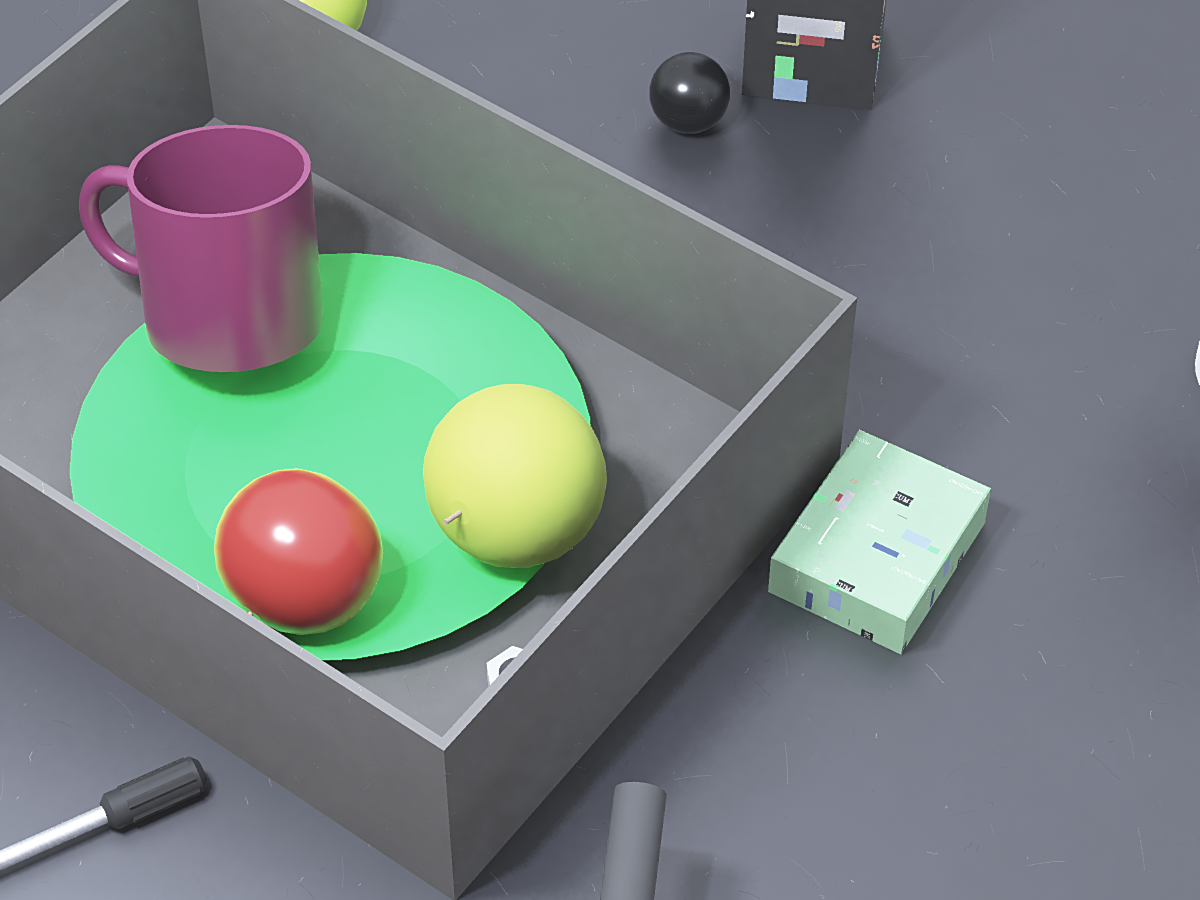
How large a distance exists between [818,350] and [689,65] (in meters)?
0.269

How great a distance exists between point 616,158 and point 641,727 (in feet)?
1.170

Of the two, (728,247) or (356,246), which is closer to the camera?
(728,247)

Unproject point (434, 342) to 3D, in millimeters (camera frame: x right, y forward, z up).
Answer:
(-82, 1421, 53)

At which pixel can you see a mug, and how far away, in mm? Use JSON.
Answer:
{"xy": [223, 262], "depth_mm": 1331}

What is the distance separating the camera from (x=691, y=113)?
4.919ft

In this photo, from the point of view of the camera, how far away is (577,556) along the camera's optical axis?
53.14 inches

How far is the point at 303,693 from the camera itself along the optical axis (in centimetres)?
119.3

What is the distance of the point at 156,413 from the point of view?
1.390 meters

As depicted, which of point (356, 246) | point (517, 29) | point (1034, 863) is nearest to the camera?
point (1034, 863)

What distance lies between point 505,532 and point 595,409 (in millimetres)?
147

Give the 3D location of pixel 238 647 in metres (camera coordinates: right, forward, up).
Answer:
(-0.151, 1.204, -0.083)

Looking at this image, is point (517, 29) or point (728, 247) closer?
point (728, 247)

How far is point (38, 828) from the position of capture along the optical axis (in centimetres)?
126.0

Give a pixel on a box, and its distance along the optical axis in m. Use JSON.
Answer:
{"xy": [879, 541], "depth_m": 1.324}

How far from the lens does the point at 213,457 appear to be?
54.37 inches

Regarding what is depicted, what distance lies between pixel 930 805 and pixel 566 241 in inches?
13.10

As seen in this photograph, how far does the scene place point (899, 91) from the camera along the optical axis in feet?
5.079

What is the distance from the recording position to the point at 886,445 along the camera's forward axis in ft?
4.461
